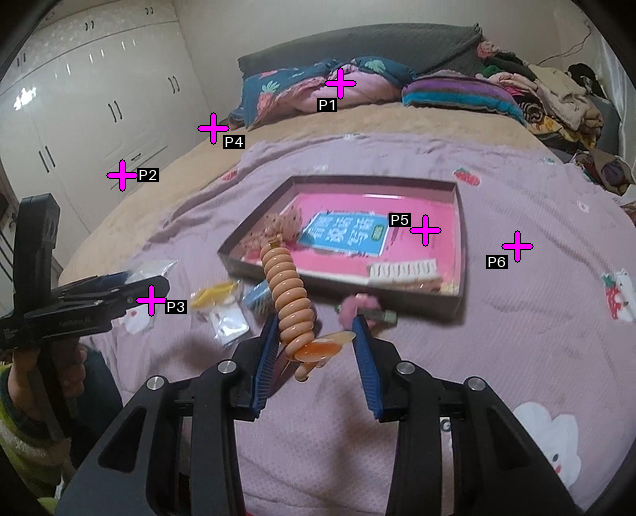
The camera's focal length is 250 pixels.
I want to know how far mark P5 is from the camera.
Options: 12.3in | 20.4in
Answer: 12.3in
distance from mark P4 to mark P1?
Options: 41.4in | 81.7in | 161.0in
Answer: 81.7in
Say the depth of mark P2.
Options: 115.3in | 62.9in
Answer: 62.9in
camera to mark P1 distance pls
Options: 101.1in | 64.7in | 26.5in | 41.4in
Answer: 41.4in
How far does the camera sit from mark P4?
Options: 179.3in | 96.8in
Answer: 96.8in
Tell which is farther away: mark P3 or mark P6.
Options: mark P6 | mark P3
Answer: mark P6
